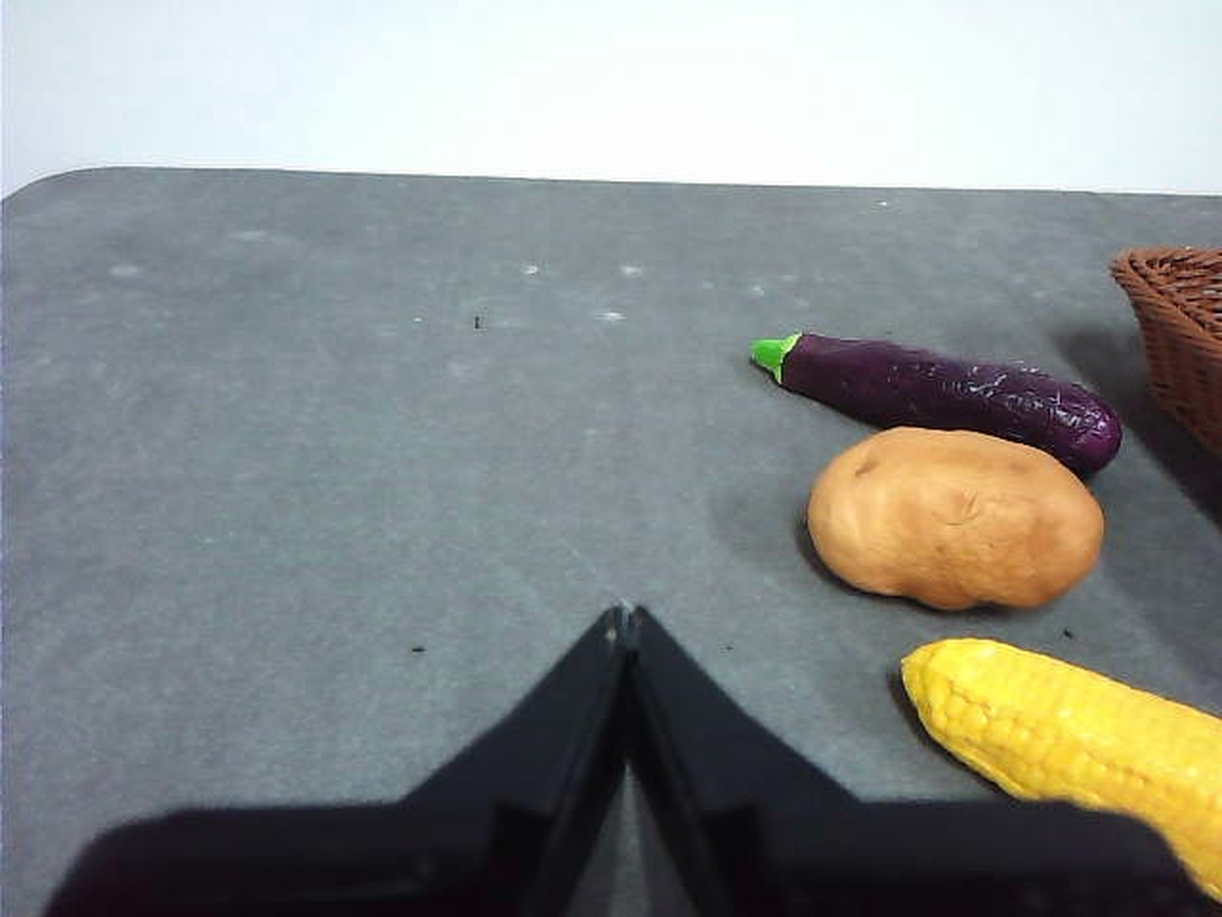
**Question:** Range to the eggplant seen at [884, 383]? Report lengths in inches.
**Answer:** Approximately 15.5 in.

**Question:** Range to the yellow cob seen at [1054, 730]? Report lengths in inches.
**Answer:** Approximately 8.8 in.

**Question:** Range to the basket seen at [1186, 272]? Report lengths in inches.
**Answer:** Approximately 17.6 in.

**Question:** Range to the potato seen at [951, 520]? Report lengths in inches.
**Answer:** Approximately 10.9 in.

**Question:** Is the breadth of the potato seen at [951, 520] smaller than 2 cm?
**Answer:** Nope.

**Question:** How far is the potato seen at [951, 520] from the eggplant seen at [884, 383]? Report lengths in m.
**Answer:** Approximately 0.130 m.

